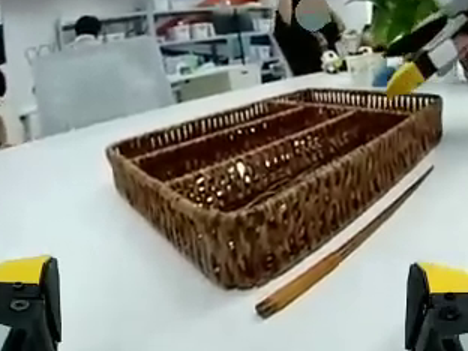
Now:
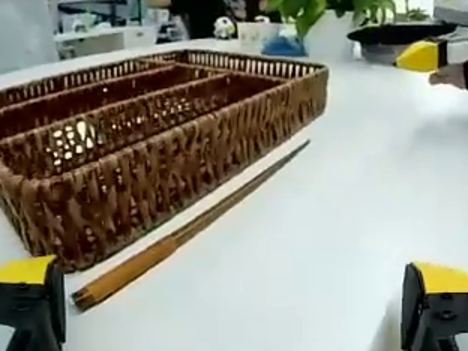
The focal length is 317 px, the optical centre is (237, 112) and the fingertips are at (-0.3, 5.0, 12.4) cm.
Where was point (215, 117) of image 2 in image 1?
[362, 152]
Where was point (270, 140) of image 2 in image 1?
[402, 168]
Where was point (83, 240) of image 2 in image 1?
[264, 260]
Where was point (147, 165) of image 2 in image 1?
[316, 195]
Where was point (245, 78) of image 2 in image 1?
[372, 114]
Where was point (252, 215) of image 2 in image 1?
[391, 238]
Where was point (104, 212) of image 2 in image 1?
[282, 236]
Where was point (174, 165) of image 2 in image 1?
[334, 195]
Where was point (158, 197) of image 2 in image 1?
[321, 222]
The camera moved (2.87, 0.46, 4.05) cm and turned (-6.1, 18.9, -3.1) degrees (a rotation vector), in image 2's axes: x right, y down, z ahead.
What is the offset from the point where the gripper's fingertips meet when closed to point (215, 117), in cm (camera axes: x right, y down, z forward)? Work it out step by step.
In image 1: (362, 152)
Lens distortion: too large to triangulate
Depth by eye ≈ 19.7 cm
Right of the camera = (x - centre x) * depth / focal length = (215 - 237) * 19.7 / 317 = -1.4 cm
Down from the camera = (y - centre y) * depth / focal length = (117 - 112) * 19.7 / 317 = 0.3 cm
Offset = (right, down, depth) - fingertips = (-1.4, 0.3, 19.7) - (-0.3, 5.0, 12.4) = (-1.1, -4.7, 7.3) cm
Between the fingers? no
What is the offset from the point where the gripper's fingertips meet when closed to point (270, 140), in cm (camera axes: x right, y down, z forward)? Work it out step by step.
In image 1: (402, 168)
Lens distortion: too large to triangulate
Depth by eye ≈ 26.4 cm
Right of the camera = (x - centre x) * depth / focal length = (270 - 237) * 26.4 / 317 = 2.7 cm
Down from the camera = (y - centre y) * depth / focal length = (140 - 112) * 26.4 / 317 = 2.3 cm
Offset = (right, down, depth) - fingertips = (2.7, 2.3, 26.4) - (-0.3, 5.0, 12.4) = (3.0, -2.7, 14.0) cm
Between the fingers? no
